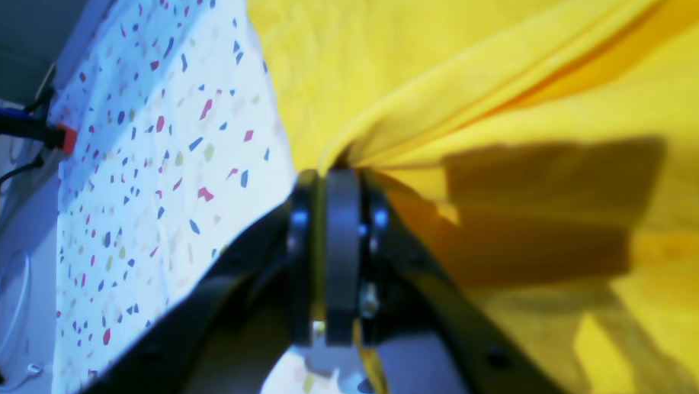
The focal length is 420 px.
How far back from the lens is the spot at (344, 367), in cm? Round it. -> Around 16 centimetres.
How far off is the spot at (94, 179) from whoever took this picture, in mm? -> Around 394 millimetres.
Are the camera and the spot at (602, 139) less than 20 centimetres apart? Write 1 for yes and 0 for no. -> 1
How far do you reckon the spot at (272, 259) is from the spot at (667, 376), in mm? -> Around 97 millimetres.
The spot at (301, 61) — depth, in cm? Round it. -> Around 21 centimetres.
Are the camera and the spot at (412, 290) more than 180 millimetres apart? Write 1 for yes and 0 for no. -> 0
